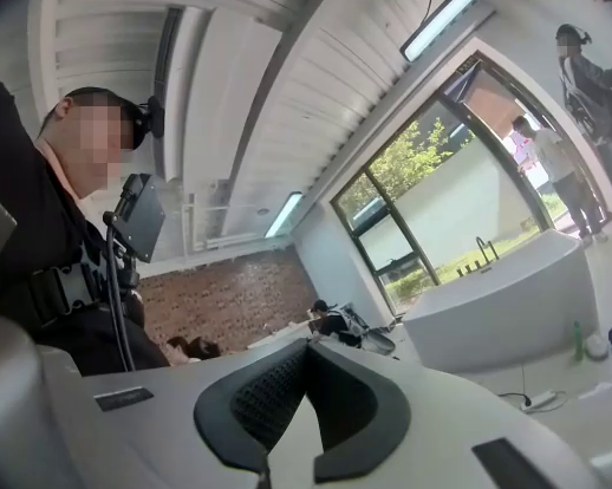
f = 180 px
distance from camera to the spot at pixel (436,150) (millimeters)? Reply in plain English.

The spot at pixel (436,150) appears at a camera distance of 3376 millimeters.

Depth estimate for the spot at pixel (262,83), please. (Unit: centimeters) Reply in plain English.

Relative to the camera, the spot at pixel (262,83) sits at a depth of 211.9 centimeters.

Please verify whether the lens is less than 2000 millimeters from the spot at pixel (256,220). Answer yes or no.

No.

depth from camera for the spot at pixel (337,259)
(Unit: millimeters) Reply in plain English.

The spot at pixel (337,259) sits 5834 millimeters from the camera.

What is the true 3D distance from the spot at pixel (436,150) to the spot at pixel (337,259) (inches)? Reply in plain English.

A straight line from the spot at pixel (436,150) to the spot at pixel (337,259) would be 165.8 inches long.

